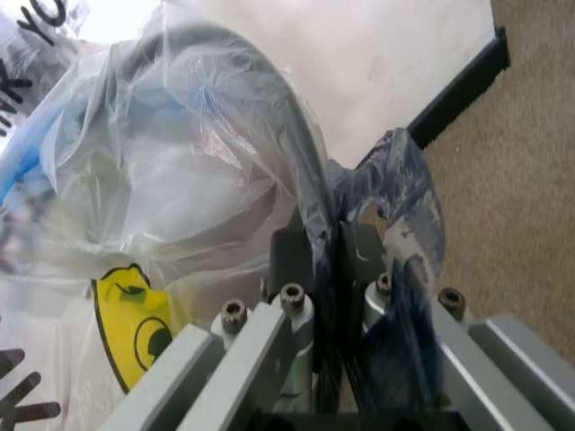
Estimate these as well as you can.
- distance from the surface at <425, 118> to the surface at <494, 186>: 13 cm.
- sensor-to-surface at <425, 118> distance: 48 cm.
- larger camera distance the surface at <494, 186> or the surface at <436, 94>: The surface at <436, 94>.
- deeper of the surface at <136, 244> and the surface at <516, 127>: The surface at <516, 127>.
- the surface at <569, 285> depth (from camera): 31 cm.
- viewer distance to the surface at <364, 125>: 46 cm.
